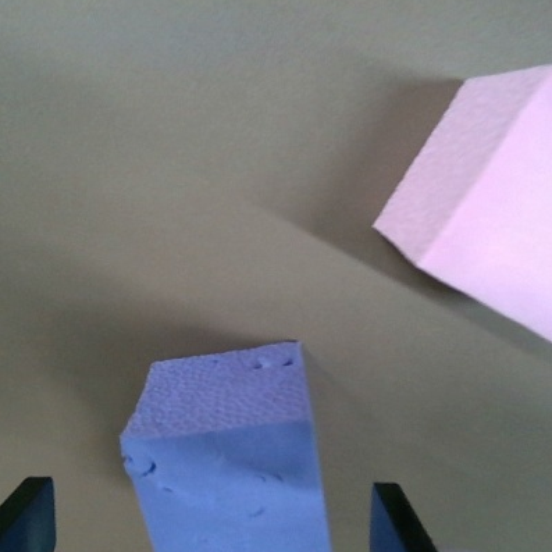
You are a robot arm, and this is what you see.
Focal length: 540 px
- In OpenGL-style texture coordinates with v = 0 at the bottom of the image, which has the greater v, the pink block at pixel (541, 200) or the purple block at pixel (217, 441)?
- the pink block
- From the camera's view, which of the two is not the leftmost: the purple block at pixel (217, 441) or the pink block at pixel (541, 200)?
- the pink block
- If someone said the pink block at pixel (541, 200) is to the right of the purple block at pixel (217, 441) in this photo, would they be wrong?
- no
